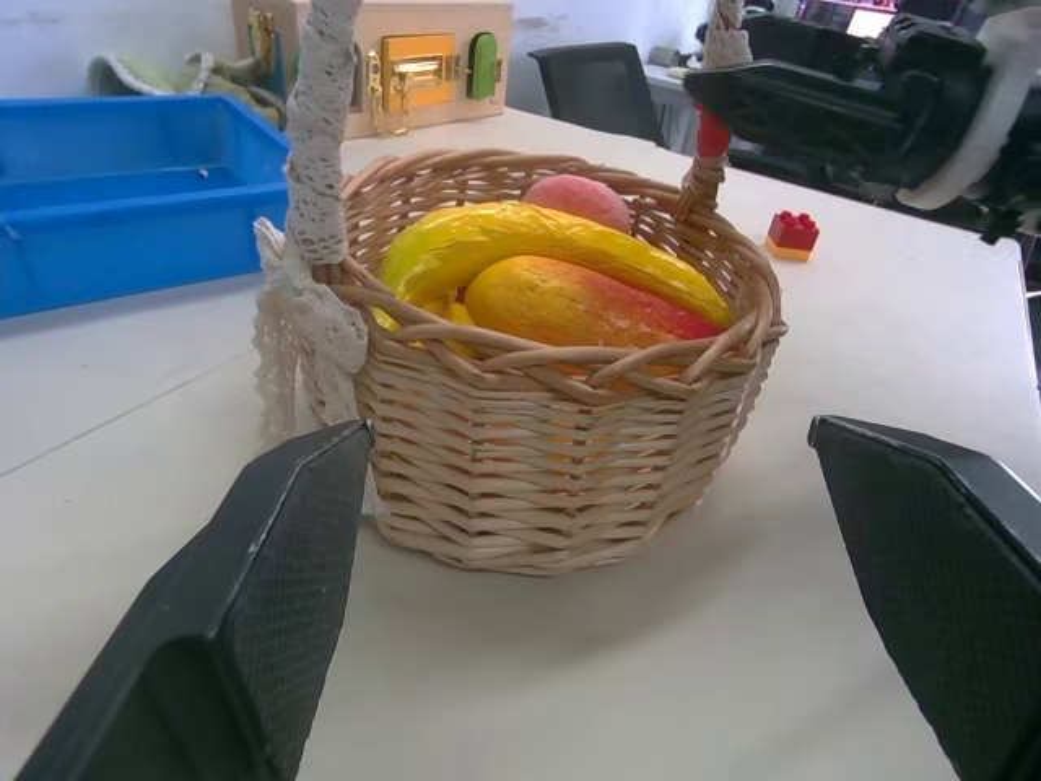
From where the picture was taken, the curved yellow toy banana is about 258 mm away.
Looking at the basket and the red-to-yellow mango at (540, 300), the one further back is the red-to-yellow mango.
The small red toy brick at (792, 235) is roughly 39 mm across.
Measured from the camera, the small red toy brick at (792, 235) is 551 mm away.
